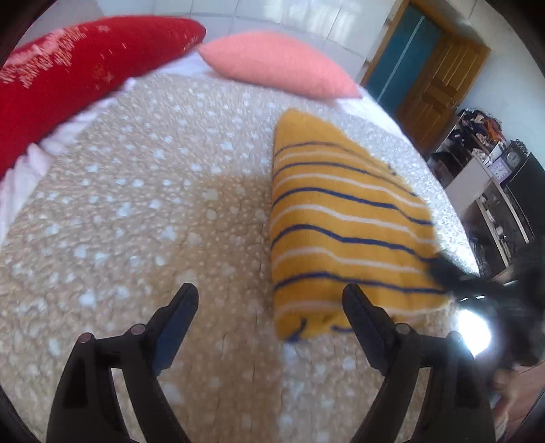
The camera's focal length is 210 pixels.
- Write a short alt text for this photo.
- A gripper reaches towards folded fabric lying on a bed.
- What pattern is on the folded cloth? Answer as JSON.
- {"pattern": "stripes"}
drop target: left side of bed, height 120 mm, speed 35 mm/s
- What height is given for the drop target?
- 120 mm
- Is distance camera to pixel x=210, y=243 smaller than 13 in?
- yes
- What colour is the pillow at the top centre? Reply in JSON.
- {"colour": "pink"}
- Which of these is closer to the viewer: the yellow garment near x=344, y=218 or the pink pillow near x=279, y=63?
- the yellow garment
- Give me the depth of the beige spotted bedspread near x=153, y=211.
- 7.2 in
